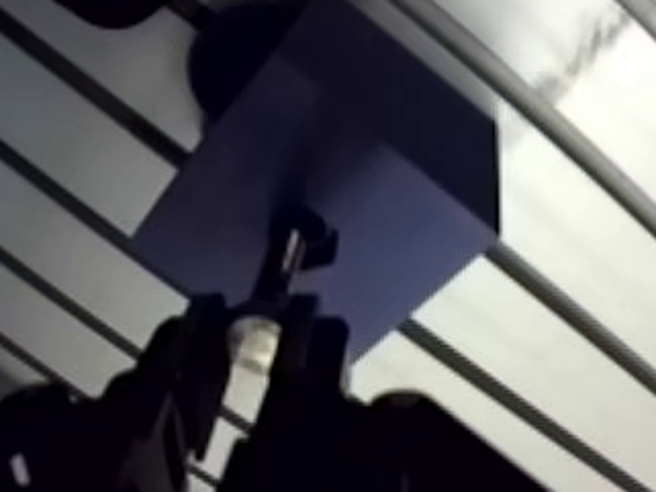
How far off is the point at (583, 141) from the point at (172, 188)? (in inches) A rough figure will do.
~6 inches

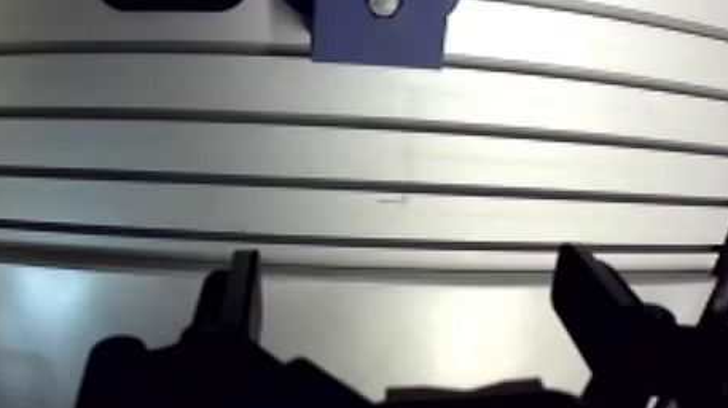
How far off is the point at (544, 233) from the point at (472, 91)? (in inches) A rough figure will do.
~6 inches

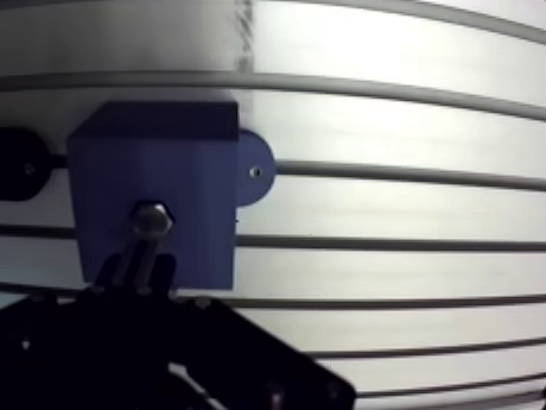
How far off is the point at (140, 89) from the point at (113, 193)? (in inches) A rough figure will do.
~3 inches

